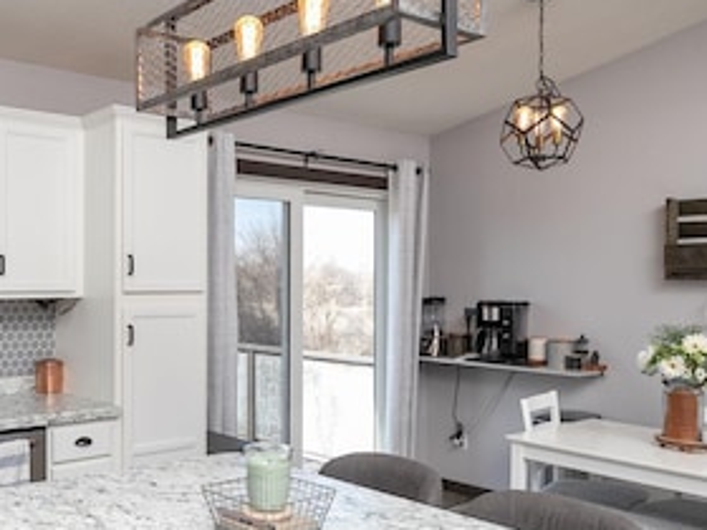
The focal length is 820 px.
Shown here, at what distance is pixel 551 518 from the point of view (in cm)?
201

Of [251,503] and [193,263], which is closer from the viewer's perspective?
[251,503]

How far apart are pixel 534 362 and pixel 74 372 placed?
2.73m

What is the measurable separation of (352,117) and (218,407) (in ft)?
6.62

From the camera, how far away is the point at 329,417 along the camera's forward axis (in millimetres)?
5089

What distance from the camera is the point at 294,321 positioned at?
15.5 ft

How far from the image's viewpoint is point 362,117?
5.12 meters

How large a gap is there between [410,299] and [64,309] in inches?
93.1

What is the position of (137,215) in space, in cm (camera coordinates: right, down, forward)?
(-90, -20, 337)

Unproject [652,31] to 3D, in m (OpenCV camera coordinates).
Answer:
(1.50, -1.17, 4.70)

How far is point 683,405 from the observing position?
3.54 meters

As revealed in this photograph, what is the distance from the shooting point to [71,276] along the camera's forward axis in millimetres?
3437

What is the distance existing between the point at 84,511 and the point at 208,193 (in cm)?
248

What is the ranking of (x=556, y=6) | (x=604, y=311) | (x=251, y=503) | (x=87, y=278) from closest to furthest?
(x=251, y=503) < (x=87, y=278) < (x=556, y=6) < (x=604, y=311)

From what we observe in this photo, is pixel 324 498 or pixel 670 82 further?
pixel 670 82

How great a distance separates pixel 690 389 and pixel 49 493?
268 centimetres

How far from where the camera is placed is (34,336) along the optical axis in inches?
141

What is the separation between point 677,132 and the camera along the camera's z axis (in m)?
4.76

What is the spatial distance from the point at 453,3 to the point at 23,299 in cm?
266

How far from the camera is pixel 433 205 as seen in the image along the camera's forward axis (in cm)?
582

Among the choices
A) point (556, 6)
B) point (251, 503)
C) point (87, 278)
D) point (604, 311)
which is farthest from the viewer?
point (604, 311)

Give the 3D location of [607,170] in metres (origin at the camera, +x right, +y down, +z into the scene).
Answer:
(1.41, -0.51, 5.03)

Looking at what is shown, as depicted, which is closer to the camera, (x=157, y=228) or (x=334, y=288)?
(x=157, y=228)
